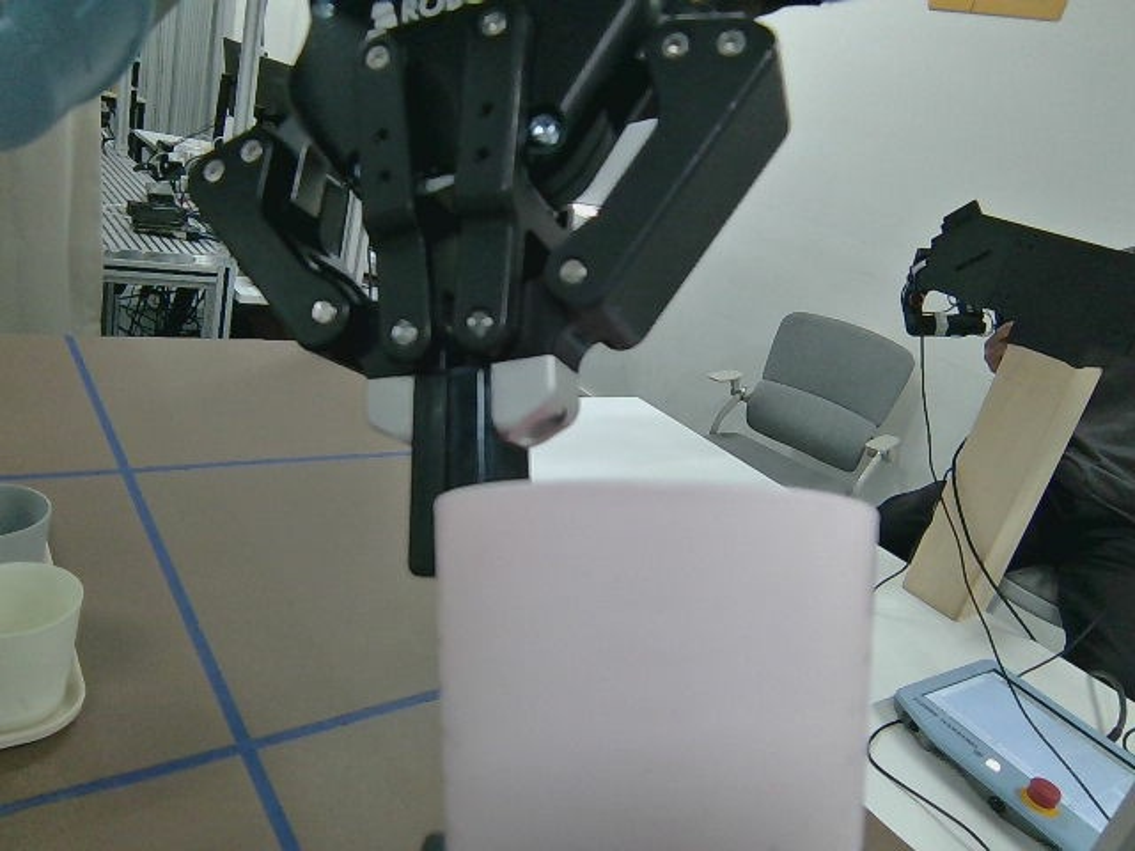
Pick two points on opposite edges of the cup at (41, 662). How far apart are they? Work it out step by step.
Actual size ≈ 10.1 cm
Edge pixels: (41, 562), (41, 720)
Size in pixels = 720 - 562 = 158 px
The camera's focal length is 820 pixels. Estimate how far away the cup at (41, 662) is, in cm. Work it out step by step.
Depth = focal length * actual size / size in pixels = 820 * 10.1 / 158 = 52.4 cm
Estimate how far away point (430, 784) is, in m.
0.557
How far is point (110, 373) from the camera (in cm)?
103.4
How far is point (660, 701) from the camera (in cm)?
11.5
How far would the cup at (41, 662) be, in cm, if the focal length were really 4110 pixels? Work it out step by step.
Depth = focal length * actual size / size in pixels = 4110 * 10.1 / 158 = 262.7 cm
